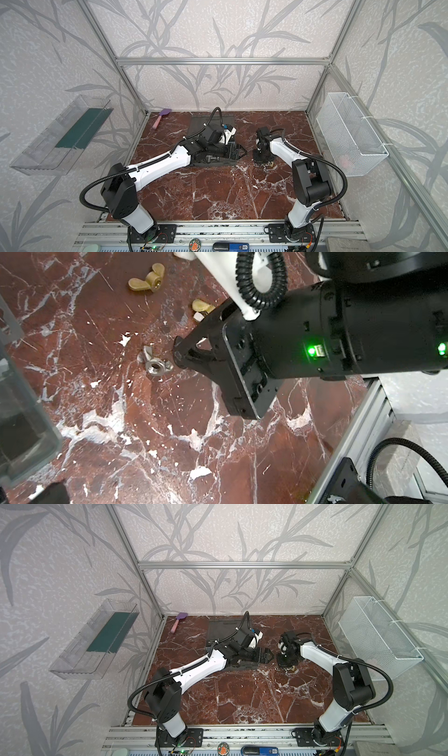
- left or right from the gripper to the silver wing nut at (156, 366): left
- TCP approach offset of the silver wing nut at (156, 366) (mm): 189
